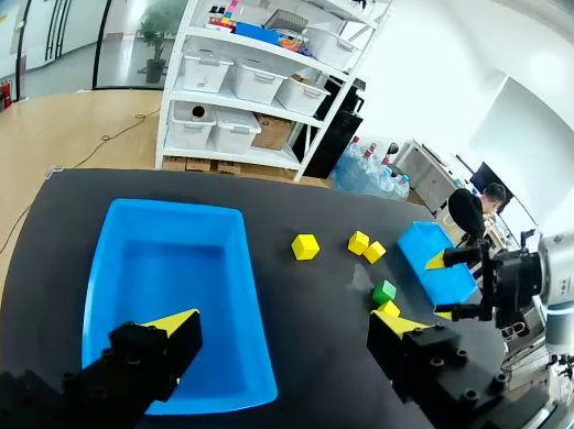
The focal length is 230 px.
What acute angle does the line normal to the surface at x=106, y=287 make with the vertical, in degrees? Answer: approx. 87 deg
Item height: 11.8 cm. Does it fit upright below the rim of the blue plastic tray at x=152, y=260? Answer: no
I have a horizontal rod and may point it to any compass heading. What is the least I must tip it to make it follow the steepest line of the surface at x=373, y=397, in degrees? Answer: approx. 0 deg
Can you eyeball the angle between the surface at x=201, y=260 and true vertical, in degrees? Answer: approx. 89 deg
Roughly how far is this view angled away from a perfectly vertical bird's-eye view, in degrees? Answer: approx. 52 deg
